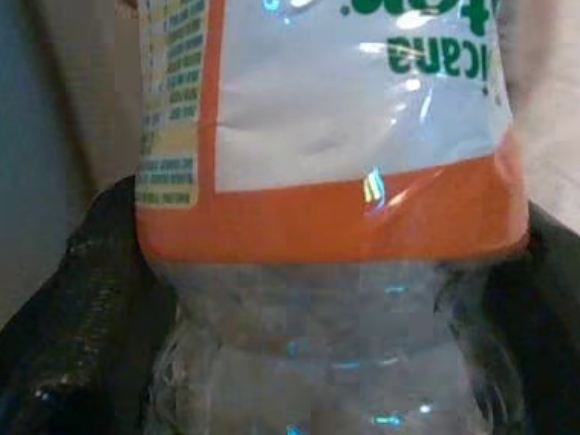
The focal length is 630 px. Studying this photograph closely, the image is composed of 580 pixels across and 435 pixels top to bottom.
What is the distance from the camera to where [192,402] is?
71 millimetres

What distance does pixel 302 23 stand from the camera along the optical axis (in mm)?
61

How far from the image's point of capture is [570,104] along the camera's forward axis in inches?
19.63

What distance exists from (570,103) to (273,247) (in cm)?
50.4

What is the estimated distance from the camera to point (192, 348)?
72mm

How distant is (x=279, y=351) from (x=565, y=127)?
18.44 inches

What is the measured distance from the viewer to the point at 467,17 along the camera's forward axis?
0.063 m

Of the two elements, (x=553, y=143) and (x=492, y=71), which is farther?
(x=553, y=143)

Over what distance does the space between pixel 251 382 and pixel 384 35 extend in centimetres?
3.9

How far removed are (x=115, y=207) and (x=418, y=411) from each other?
0.137 feet

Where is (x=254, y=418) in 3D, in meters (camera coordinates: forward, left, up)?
(0.069, 0.004, -0.022)

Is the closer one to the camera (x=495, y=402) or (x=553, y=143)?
(x=495, y=402)

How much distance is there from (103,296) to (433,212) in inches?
1.36

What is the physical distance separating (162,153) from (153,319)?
0.73 inches

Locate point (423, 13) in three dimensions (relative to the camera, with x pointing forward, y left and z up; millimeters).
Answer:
(62, -13, 21)

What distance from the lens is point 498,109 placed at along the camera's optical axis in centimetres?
6.5

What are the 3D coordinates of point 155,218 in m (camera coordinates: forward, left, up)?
(0.068, 0.015, 0.000)

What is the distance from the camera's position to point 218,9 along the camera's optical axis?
63 millimetres

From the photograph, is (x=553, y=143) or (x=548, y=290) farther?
(x=553, y=143)

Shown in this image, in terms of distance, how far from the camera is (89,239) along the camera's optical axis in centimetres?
7.1

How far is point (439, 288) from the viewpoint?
6.5 centimetres
